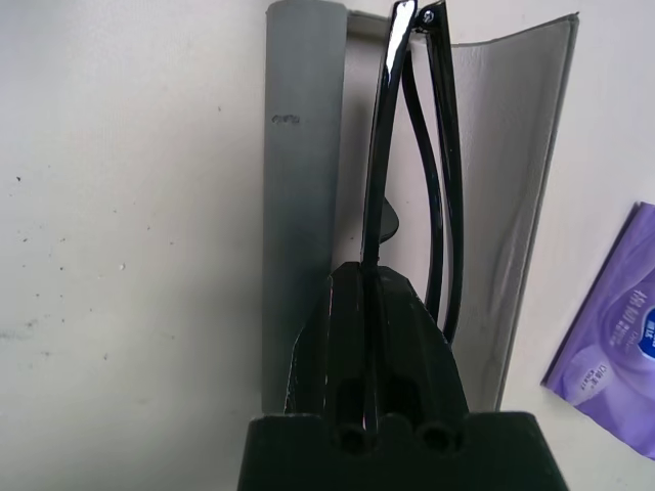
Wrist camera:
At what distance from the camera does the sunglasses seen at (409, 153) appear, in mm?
158 millimeters
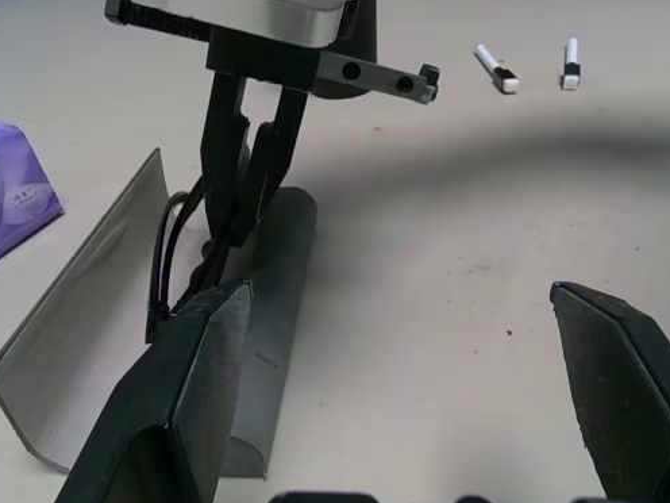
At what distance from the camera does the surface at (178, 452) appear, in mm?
76 millimeters
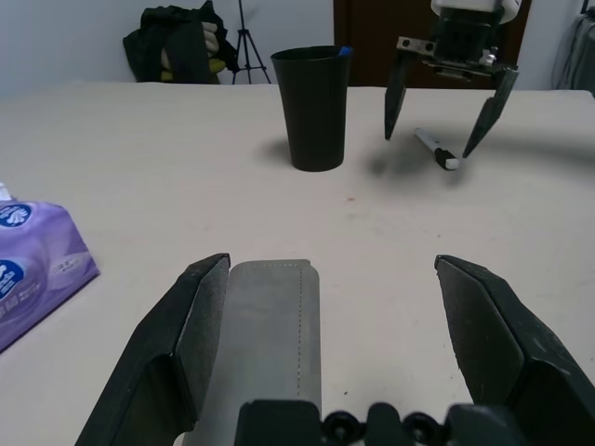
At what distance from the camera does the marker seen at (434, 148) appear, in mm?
406 millimeters
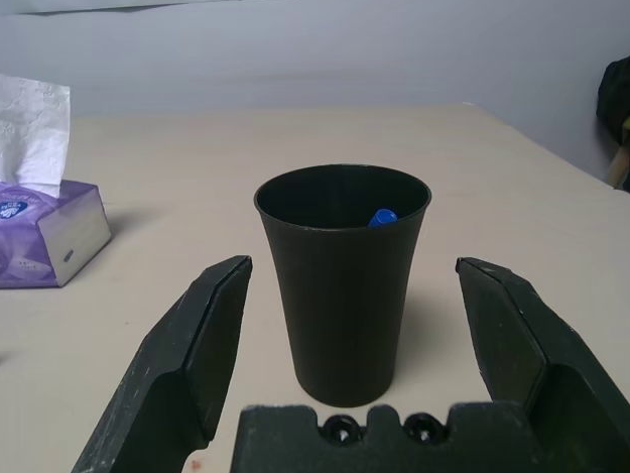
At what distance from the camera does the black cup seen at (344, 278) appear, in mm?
172 millimeters
